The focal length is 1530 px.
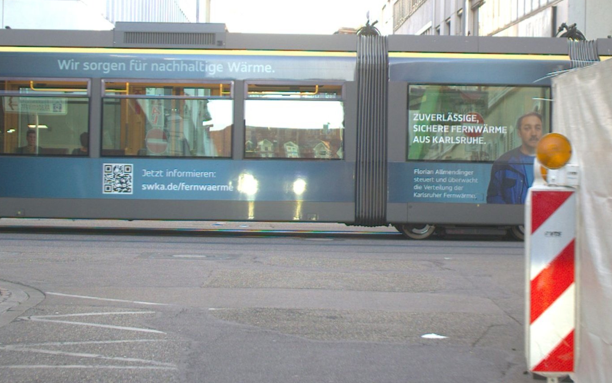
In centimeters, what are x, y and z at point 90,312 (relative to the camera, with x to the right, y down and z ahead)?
(-196, 110, 1393)

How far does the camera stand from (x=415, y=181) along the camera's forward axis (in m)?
24.5

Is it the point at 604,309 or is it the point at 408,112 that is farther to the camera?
the point at 408,112

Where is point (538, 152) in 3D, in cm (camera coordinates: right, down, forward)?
(370, -61, 2434)

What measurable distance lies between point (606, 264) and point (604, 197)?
43 cm

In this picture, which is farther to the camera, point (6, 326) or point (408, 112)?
point (408, 112)

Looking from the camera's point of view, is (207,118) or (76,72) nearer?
(76,72)

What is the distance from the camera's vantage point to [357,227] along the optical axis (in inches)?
963

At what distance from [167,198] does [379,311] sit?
10430 millimetres

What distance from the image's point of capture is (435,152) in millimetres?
24531

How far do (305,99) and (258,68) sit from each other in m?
1.83

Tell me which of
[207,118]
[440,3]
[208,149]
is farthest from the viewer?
[440,3]

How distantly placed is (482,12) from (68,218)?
1262 inches

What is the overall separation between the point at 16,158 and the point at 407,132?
6279mm

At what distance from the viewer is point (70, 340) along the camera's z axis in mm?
11754

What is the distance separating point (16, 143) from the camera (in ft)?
87.9

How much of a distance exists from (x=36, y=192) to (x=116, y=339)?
12.8m

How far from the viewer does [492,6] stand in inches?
2065

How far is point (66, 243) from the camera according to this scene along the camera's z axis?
23767 millimetres

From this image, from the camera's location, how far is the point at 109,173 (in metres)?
24.4

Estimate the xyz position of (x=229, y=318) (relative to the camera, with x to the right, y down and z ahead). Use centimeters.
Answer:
(-69, 112, 1360)

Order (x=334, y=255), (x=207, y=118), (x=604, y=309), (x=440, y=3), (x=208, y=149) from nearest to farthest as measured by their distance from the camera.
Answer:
(x=604, y=309), (x=334, y=255), (x=208, y=149), (x=207, y=118), (x=440, y=3)

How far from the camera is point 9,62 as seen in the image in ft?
80.3
